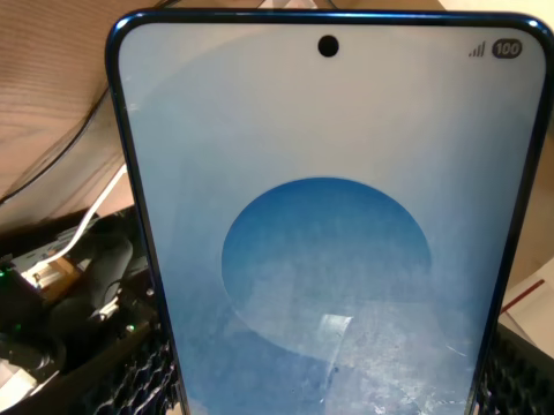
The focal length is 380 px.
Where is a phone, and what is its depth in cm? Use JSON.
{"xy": [331, 130], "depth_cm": 7.0}
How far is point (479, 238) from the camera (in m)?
0.077
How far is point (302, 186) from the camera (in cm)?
7.4
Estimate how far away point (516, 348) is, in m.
0.076
